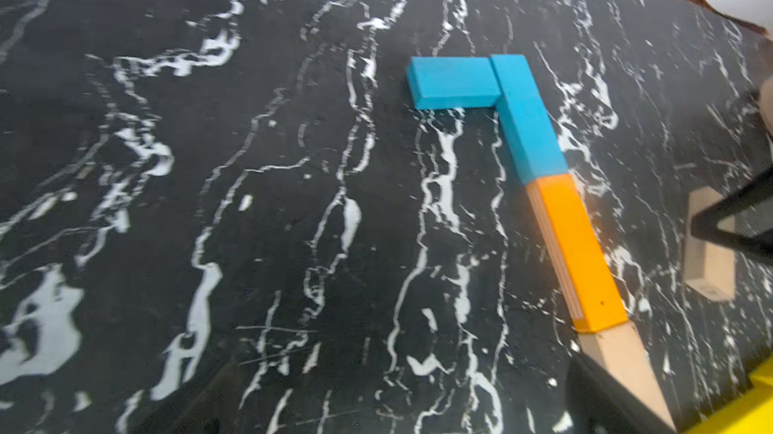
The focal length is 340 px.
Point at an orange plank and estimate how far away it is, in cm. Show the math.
Position in the image: (588, 286)
Edges: (551, 261), (599, 243)
Apparent size = √((599 − 551)² + (261 − 243)²) = 51 px
Physical size ≈ 3.1 cm
Distance from the camera = focal length × physical size ÷ apparent size = 340 × 3.1 ÷ 51 = 20.7 cm
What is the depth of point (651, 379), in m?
0.181
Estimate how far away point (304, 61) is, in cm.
21.5
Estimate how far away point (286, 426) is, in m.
0.144
